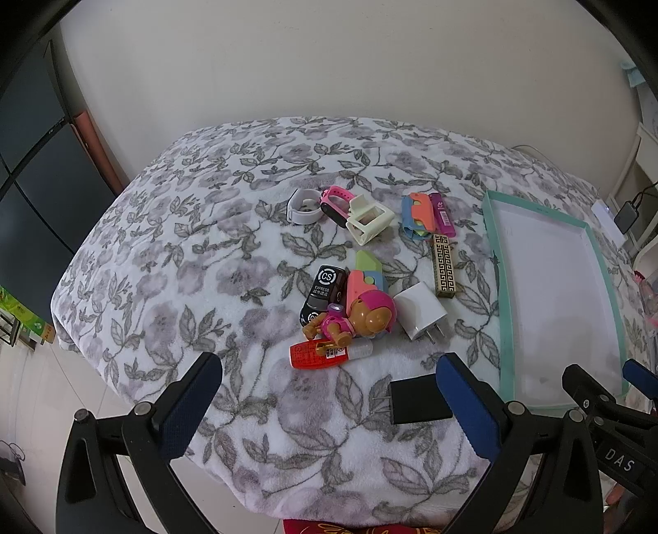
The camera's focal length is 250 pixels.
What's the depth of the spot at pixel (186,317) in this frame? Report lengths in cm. 27.5 cm
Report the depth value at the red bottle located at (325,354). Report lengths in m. 0.219 m
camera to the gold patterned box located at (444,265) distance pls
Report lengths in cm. 25.9 cm
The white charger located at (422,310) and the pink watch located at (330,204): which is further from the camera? The pink watch
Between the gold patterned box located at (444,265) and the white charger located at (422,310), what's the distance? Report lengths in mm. 71 mm
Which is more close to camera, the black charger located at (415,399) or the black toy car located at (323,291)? The black charger
